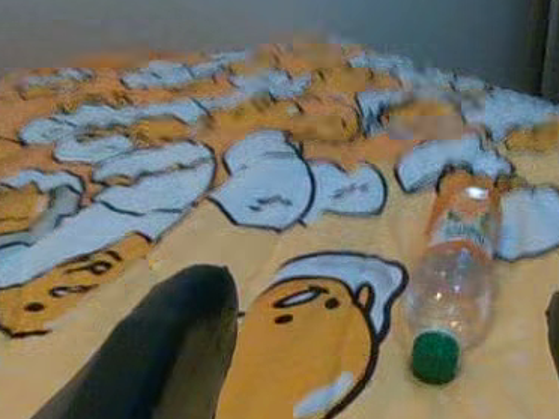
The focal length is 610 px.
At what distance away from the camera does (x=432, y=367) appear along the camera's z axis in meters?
0.356

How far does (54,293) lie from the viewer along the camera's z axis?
0.489 m

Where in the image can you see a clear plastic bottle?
[454,274]

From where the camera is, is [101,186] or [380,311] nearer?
[380,311]

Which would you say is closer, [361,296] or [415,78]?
[361,296]

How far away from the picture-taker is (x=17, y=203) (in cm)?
67.1

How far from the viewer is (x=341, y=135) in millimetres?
744

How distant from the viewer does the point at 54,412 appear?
0.067m

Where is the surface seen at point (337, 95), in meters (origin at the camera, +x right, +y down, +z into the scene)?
(0.088, -0.169, 0.910)

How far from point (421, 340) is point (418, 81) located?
660 mm

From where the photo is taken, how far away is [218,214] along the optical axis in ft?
1.894

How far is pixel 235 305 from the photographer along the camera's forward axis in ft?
0.356

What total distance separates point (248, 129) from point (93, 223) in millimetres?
272

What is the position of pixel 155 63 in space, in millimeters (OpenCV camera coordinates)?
(-245, -292, 1269)

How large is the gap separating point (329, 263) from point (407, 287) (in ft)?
0.210

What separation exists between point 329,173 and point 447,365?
0.314 meters

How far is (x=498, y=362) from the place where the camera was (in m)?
0.364

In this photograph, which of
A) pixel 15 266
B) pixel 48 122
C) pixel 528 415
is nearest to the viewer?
pixel 528 415
